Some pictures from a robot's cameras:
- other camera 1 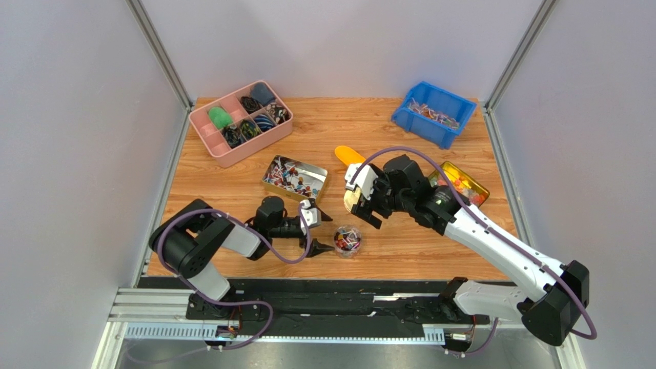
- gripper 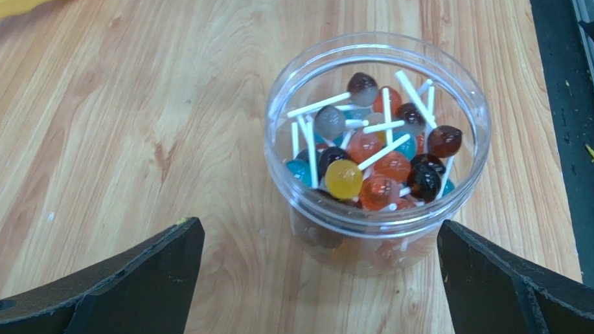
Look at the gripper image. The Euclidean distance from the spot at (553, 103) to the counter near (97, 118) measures 10.4 inches.
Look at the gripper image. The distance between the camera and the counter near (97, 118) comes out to 9.5 inches.
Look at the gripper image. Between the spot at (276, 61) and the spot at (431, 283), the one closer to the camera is the spot at (431, 283).
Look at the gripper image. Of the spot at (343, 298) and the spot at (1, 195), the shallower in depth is the spot at (343, 298).
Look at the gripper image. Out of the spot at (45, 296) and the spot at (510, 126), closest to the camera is the spot at (45, 296).
